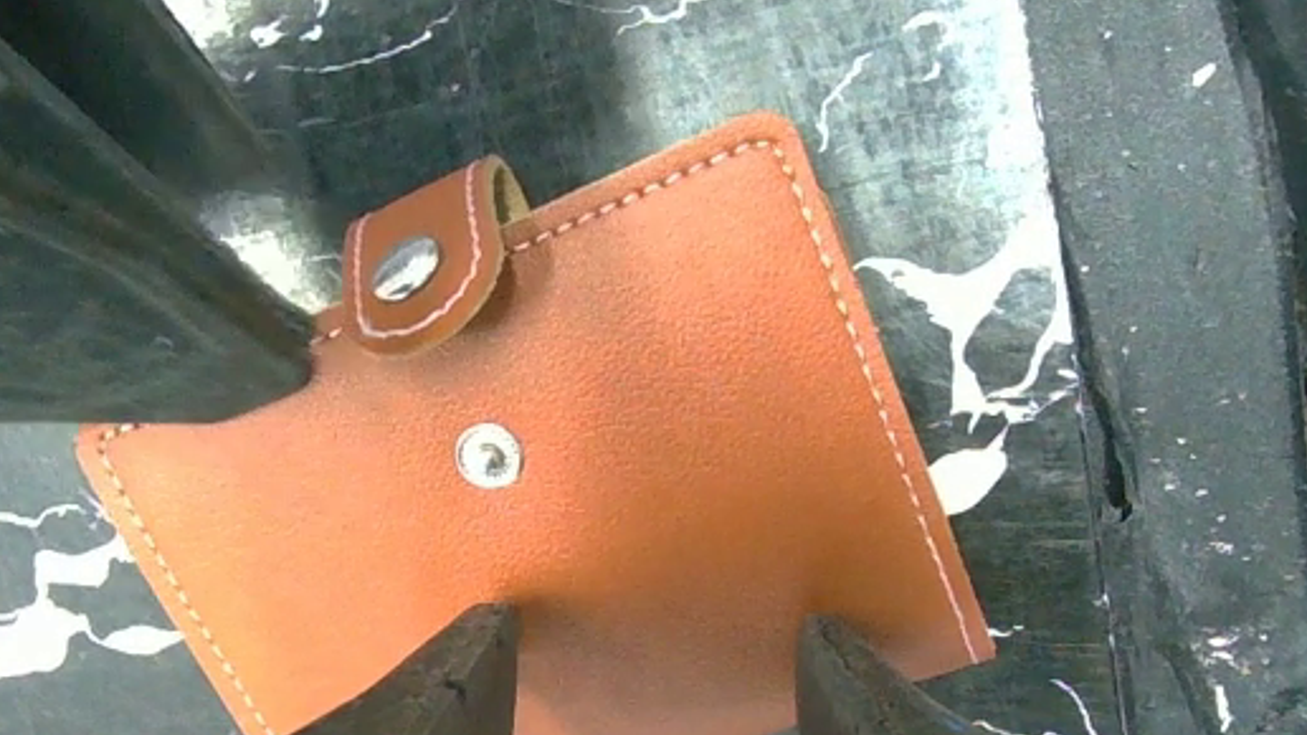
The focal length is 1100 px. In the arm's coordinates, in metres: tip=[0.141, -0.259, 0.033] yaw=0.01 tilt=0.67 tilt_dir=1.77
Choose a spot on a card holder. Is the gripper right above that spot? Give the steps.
Card holder: at (593, 437)
Where the gripper would land: (649, 634)
Gap right in the image ≈ -0.006 m
Gap up in the image ≈ 0.028 m
Image right, in the arm's axes = (cos(yaw), sin(yaw)) = (cos(0.01), sin(0.01)) = (1.000, 0.010)
Image up, in the arm's axes = (-sin(yaw), cos(yaw)) = (-0.010, 1.000)
Move = gap right × image right + gap up × image up = -0.006 × (1.000, 0.010) + 0.028 × (-0.010, 1.000) = (-0.006, 0.028) m
Goal = tip + move = (0.141, -0.259) + (-0.006, 0.028) = (0.135, -0.231) m
Length of the move = √((-0.006)² + 0.028²) = 0.029 m
Lined up (within 0.02 m)? 0.029 ≥ 0.02, so no
